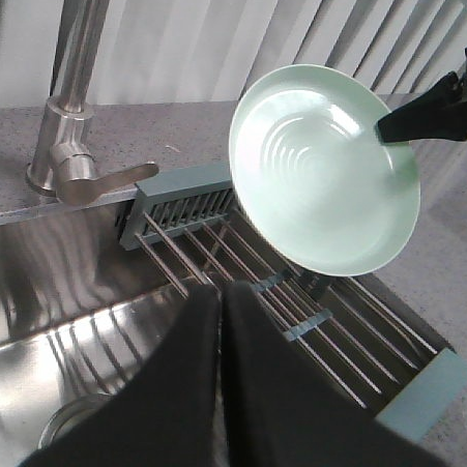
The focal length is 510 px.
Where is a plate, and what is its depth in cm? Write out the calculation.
Position in the image: (329, 193)
Endpoints: (267, 74), (378, 267)
Apparent span = √((378 − 267)² + (267 − 74)²) = 223 px
Real span ≈ 17.9 cm
Depth = focal length × real span ÷ apparent span = 510 × 17.9 ÷ 223 = 40.9 cm
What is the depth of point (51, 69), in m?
0.61
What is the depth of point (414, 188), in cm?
44.7
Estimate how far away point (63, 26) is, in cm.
58.3
